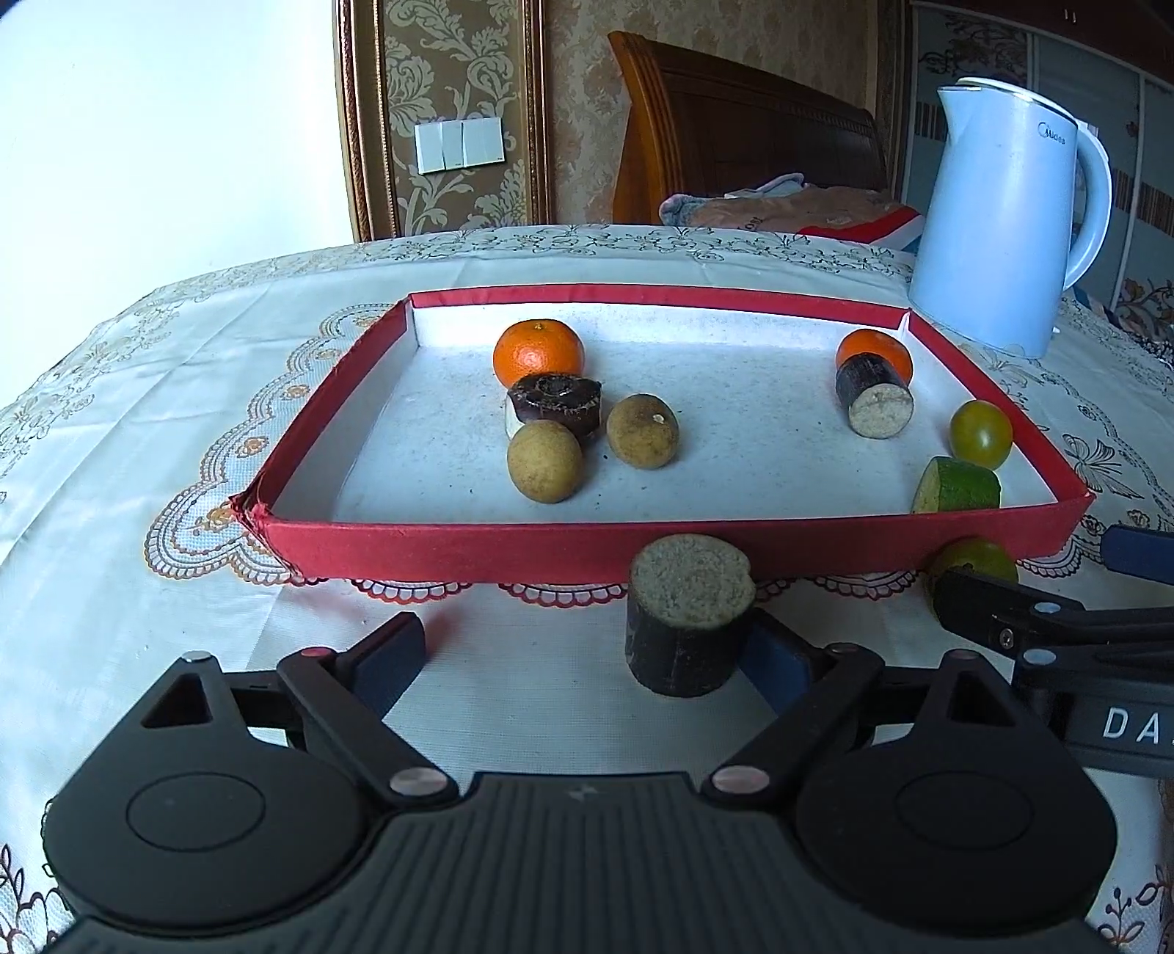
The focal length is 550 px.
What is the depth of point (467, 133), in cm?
79.5
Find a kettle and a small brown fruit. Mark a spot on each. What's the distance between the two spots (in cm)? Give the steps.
Kettle: pixel (996, 263), depth ~ 32.2 cm
Small brown fruit: pixel (642, 425), depth ~ 20.4 cm
Gap across the image ~ 35.2 cm
Depth gap = 32.2 - 20.4 = 11.8 cm
Distance = sqrt(gap across the image**2 + depth gap**2) = sqrt(35.2**2 + 11.8**2) = 37.1 cm
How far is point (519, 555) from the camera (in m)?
0.16
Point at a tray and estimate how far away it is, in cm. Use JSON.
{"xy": [385, 481], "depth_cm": 21.6}
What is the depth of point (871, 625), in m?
0.16
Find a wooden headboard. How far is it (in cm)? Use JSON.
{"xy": [711, 124], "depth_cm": 111.7}
